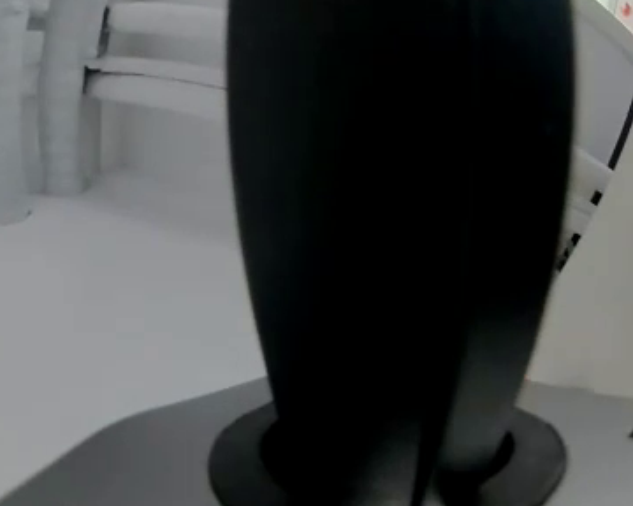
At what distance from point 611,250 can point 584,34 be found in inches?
32.59

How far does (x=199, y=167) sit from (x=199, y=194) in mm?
138

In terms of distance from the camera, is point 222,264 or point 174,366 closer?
point 174,366

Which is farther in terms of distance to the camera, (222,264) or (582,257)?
(222,264)

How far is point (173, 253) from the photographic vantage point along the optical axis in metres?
0.58

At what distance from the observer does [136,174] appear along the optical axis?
885 mm

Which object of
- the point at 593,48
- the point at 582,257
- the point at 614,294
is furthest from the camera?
the point at 593,48

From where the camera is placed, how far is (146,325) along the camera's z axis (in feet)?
1.36

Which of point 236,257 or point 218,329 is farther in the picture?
point 236,257

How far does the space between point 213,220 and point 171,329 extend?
385 mm

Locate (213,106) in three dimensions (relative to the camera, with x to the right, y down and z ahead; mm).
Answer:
(-281, -371, 627)

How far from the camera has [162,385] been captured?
34.1cm

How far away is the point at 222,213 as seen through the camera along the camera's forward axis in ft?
2.58

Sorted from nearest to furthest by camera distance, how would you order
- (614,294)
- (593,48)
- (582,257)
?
1. (614,294)
2. (582,257)
3. (593,48)

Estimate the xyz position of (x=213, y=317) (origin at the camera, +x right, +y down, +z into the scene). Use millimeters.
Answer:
(-181, 113, 465)

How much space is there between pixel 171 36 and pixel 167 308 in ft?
2.23

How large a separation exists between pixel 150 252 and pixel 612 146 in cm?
150.4

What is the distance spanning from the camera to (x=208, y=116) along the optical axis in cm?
64.5

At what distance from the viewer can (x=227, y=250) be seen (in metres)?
0.64

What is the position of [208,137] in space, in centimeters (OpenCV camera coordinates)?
(-38.5, -38.5, 86.0)

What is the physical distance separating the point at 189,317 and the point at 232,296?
9.2cm

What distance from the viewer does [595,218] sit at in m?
0.29

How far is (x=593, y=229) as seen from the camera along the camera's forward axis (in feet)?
0.95
